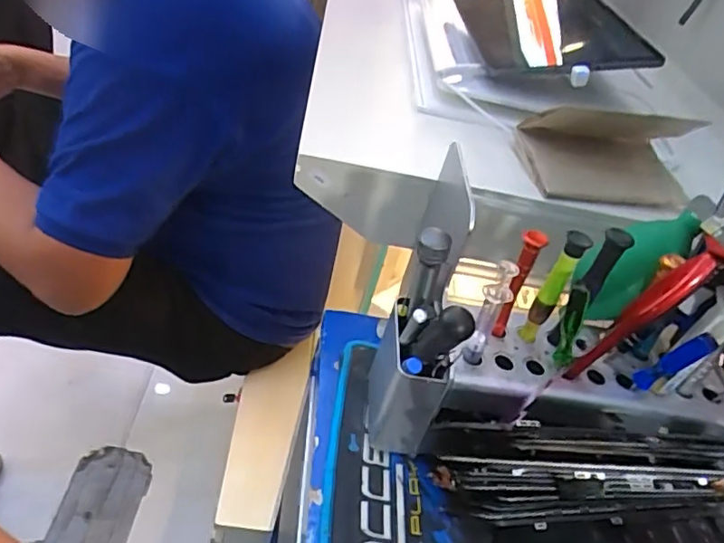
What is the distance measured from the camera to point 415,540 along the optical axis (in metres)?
0.357

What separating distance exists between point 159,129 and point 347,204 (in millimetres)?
339

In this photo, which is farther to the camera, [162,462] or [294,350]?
[162,462]

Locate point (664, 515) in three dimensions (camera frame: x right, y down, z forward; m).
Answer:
(0.189, 0.152, 0.364)

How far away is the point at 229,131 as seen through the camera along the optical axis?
0.735 m

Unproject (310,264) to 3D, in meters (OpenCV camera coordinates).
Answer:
(-0.078, -0.010, 0.891)

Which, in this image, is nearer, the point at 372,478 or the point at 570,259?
the point at 570,259

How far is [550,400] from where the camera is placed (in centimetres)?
35.3

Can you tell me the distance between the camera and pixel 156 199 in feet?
2.335

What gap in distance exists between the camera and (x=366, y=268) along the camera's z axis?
1.122 meters

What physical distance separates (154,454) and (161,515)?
0.143 meters

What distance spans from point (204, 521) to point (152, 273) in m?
0.615

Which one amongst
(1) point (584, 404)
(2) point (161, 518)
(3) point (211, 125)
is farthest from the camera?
(2) point (161, 518)

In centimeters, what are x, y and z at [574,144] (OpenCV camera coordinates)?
(18.9, -11.3, 52.1)

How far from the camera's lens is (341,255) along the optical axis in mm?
1095

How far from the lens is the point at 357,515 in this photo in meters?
0.365

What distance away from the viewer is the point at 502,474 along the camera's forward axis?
329 mm

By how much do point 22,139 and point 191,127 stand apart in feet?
2.058

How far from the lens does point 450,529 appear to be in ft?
1.207

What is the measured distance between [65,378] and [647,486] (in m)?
1.332

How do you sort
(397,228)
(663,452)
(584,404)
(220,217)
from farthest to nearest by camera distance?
(220,217) → (397,228) → (584,404) → (663,452)

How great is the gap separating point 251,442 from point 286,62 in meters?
0.635

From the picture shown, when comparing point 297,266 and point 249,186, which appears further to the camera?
point 297,266
